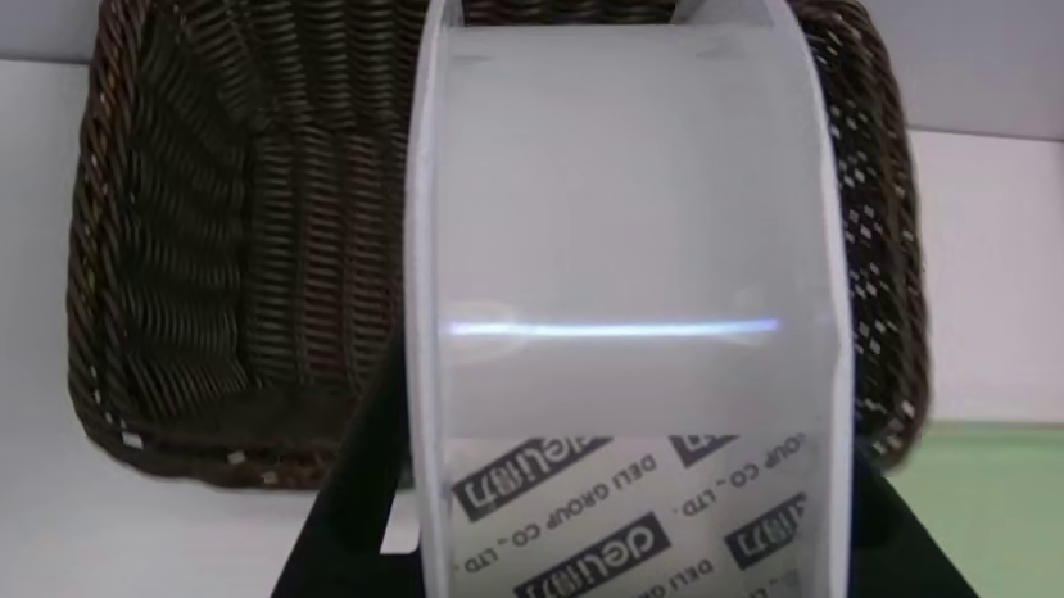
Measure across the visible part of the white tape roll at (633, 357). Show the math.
Real size ≈ 3.7 cm
Opposite edges: (410, 370), (850, 370)
Size in pixels = 850 − 410 = 440 px
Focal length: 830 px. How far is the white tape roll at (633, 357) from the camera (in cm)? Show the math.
Distance from the camera = focal length × real size / size in pixels = 830 × 3.7 / 440 = 7.0 cm
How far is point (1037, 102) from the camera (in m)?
0.421
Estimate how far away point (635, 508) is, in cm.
6.9
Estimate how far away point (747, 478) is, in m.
0.069
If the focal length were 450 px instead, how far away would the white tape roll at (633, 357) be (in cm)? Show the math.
Distance from the camera = focal length × real size / size in pixels = 450 × 3.7 / 440 = 3.8 cm
